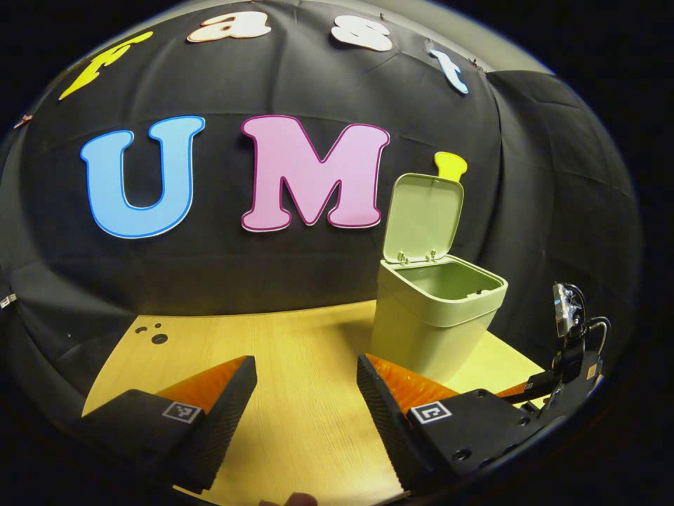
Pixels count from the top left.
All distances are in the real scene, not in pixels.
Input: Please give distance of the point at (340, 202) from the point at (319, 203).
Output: about 2.2 inches
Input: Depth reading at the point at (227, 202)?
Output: about 17.6 inches
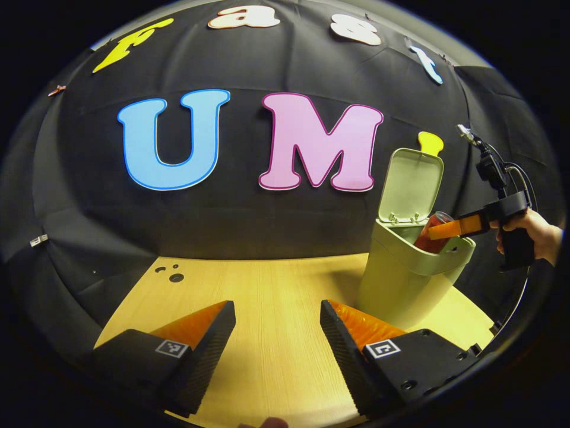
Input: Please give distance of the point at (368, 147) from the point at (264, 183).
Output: about 13.2 inches
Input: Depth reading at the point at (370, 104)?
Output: about 17.5 inches
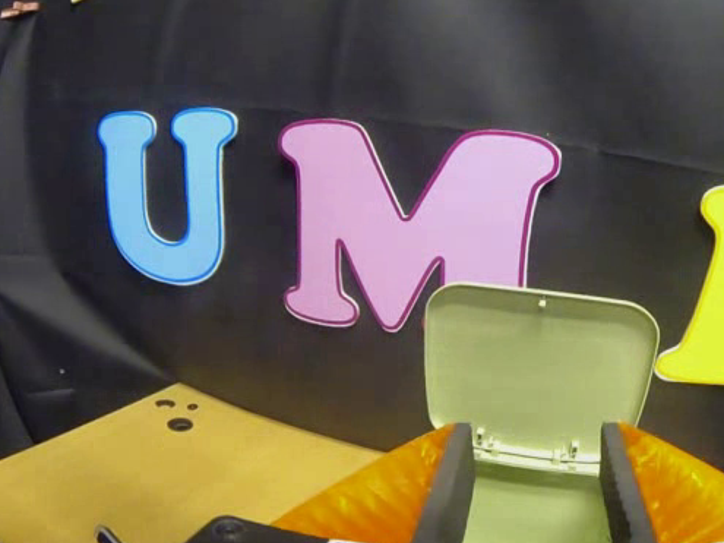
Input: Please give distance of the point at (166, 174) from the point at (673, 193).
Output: about 27.8 inches
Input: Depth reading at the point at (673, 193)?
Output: about 16.1 inches
